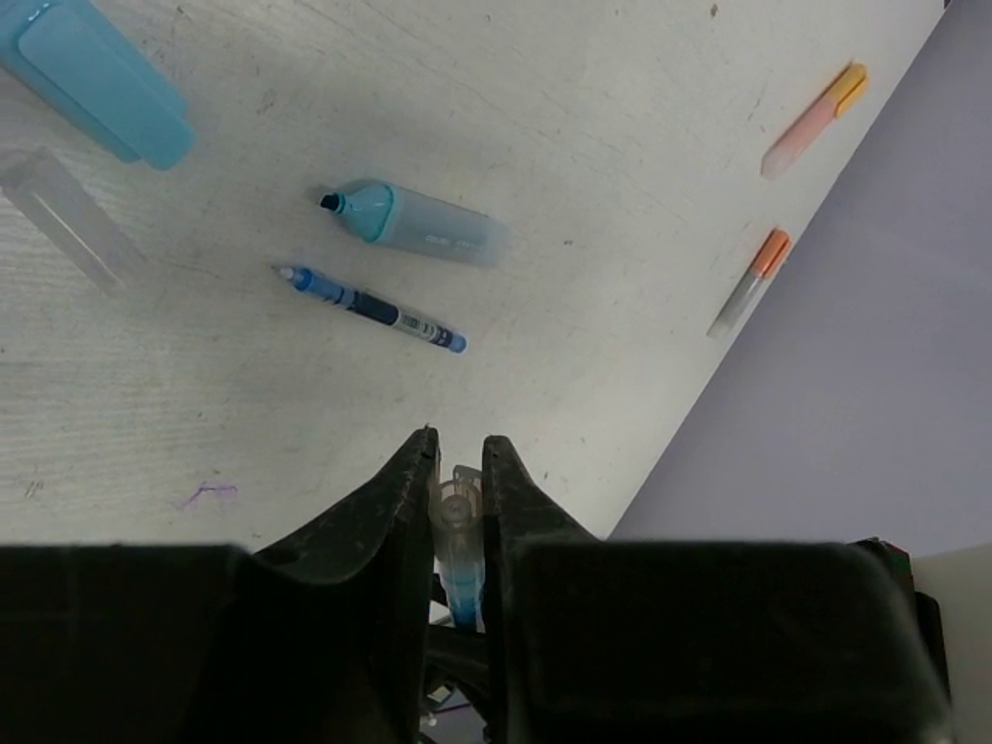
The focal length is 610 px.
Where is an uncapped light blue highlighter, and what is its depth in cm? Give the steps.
Location: (422, 225)
Opposite edges: (406, 249), (420, 194)
Apparent size = sqrt((420 - 406)**2 + (249 - 194)**2) = 57 px
Real size ~ 2.2 cm
Depth = focal length * real size / apparent size = 610 * 2.2 / 57 = 23.5 cm
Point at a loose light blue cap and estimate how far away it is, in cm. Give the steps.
Location: (93, 78)
Opposite edges: (62, 116), (124, 38)
Apparent size = sqrt((124 - 62)**2 + (116 - 38)**2) = 100 px
Real size ~ 2.4 cm
Depth = focal length * real size / apparent size = 610 * 2.4 / 100 = 14.6 cm
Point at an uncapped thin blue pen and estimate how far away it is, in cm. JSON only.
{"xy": [369, 306], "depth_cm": 25.4}
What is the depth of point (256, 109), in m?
0.186
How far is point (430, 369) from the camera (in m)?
0.323
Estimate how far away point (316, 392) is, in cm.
27.4
